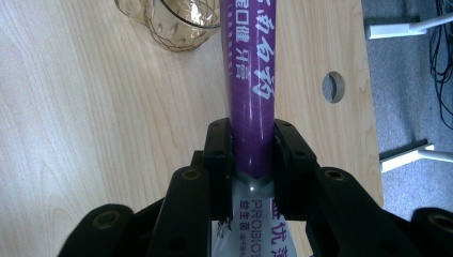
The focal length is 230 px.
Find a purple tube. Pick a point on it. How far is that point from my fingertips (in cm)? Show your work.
Where the fingertips would meet: pixel (244, 141), depth ≈ 11.2 cm
Purple tube: pixel (247, 14), depth ≈ 7.8 cm
Forward = object depth − fingertip depth = 7.8 − 11.2 = -3.4 cm
Right of the fingertips ≈ -0.2 cm
Down from the fingertips ≈ -4.5 cm
Distance = √(forward² + right² + down²) = √((-3.4)² + (-0.2)² + (-4.5)²) = 5.6 cm
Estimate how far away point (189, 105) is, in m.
0.279
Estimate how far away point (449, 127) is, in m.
1.554
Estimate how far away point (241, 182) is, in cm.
8.8
